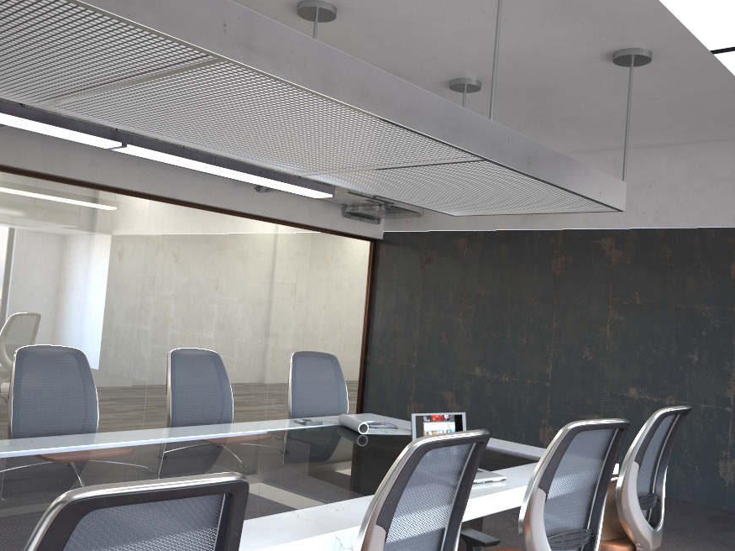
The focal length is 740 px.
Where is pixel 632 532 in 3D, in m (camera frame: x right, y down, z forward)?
(1.28, 1.25, 3.60)

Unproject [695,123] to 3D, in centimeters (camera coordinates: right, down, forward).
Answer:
(283, -132, 642)

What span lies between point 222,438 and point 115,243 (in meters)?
3.49

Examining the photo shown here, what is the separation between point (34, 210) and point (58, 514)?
18.7ft

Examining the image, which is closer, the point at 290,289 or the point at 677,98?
the point at 677,98

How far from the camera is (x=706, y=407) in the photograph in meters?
6.81

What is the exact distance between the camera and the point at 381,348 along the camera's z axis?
9436 millimetres

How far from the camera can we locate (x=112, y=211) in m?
6.91

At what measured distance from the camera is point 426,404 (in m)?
8.90

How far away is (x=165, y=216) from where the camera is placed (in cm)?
734

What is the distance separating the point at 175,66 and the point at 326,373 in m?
3.24

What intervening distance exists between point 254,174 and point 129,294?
2.13m

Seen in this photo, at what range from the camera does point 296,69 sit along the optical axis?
2.70m

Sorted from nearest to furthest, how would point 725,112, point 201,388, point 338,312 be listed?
point 201,388, point 725,112, point 338,312

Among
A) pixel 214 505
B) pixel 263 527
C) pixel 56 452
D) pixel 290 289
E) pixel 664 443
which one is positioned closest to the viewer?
pixel 214 505

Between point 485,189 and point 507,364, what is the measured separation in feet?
13.1

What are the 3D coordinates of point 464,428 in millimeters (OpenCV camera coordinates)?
(491, 772, 3747)

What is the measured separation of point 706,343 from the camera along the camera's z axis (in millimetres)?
6865

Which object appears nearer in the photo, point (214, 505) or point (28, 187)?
point (214, 505)

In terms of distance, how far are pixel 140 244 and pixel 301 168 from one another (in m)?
3.25

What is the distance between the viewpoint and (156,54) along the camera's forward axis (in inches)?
101

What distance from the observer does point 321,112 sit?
313 centimetres
